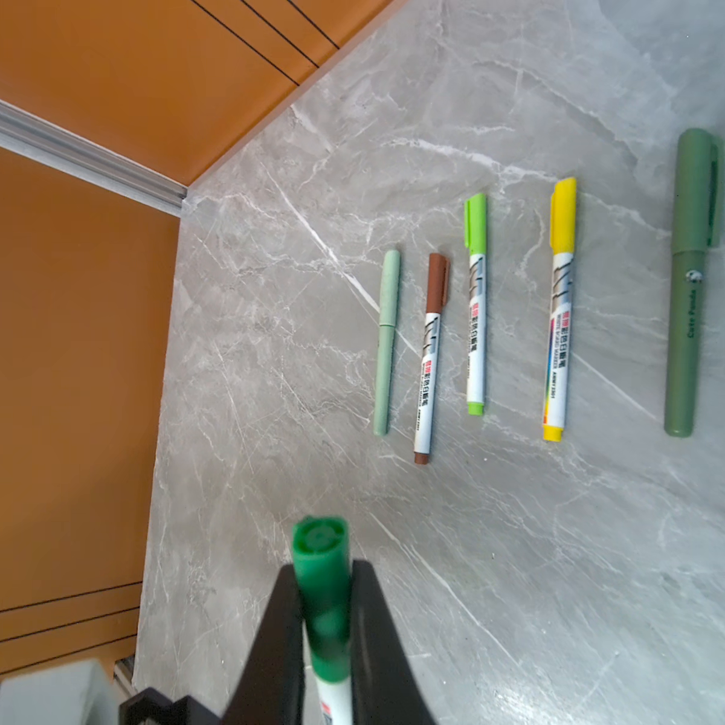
**Question:** Side offset from my fingertips to the dark green pen at <701, 149> (centimeters)?
**Answer:** Right: 17.7 cm

**Question:** Determine, in the wrist camera frame, whether the TCP must shift up or down to point straight at the dark green pen at <701, 149>.
**Answer:** Up

**Question:** Up or down in my own frame, to aim at the bright green pen cap at <319, 545>?
**Answer:** Up

**Question:** In the direction the gripper is pointing, how far off is the dark green pen at <701, 149> (centimeters)?
**Answer:** 15.3 cm

